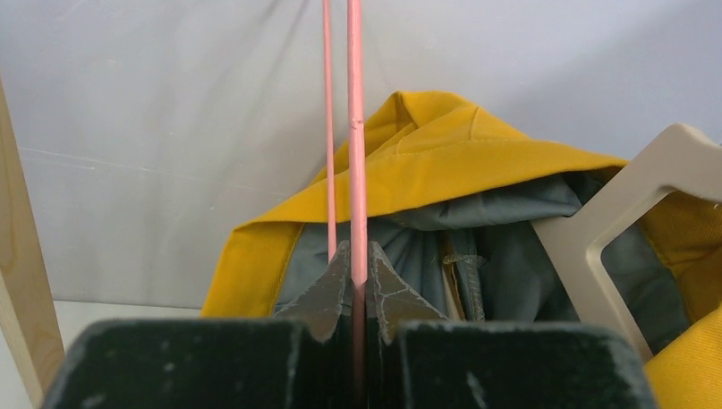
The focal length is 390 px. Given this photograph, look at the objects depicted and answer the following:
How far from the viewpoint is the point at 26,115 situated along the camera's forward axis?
0.332 meters

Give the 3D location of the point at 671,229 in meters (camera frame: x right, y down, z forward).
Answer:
(0.124, 0.010, 0.152)

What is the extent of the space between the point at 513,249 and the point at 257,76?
0.259 metres

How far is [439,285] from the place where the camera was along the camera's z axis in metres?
0.231

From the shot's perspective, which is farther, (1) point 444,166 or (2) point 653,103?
(2) point 653,103

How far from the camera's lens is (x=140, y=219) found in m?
0.430

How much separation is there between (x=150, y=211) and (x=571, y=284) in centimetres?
41.7

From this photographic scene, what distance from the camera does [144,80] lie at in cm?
32.5

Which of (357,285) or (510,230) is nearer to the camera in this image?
(357,285)

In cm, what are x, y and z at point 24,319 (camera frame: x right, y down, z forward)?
(-18.3, 6.3, 21.0)

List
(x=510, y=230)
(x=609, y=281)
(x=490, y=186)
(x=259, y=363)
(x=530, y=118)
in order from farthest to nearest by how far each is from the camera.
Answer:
(x=530, y=118) > (x=510, y=230) > (x=490, y=186) > (x=609, y=281) > (x=259, y=363)

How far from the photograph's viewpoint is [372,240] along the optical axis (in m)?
0.236

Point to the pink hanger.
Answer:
(355, 123)

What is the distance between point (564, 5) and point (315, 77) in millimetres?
227

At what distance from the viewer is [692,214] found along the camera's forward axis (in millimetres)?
142

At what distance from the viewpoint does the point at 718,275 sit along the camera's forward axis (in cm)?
13.2

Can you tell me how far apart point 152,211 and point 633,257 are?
0.433m

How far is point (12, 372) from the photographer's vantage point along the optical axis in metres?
0.427
